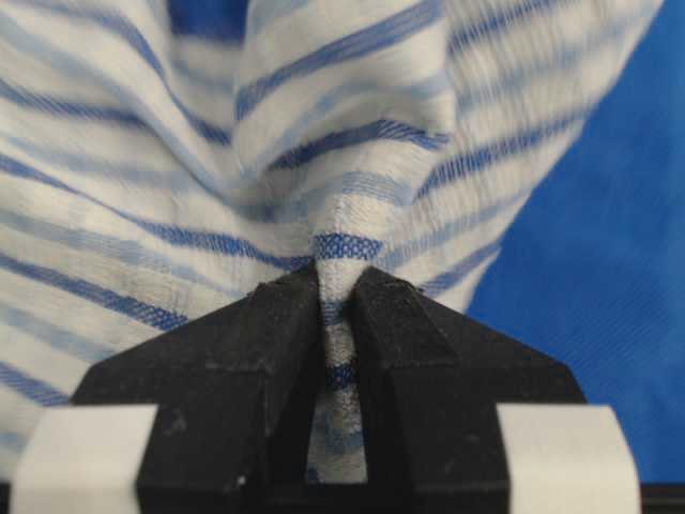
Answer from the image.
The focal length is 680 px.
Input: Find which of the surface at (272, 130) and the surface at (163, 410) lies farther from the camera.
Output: the surface at (272, 130)
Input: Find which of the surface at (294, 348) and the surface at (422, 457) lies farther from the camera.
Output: the surface at (294, 348)
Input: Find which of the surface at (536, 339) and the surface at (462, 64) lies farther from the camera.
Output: the surface at (536, 339)
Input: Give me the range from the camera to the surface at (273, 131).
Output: about 16.4 centimeters
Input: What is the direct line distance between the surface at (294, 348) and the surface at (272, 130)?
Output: about 7.1 centimeters
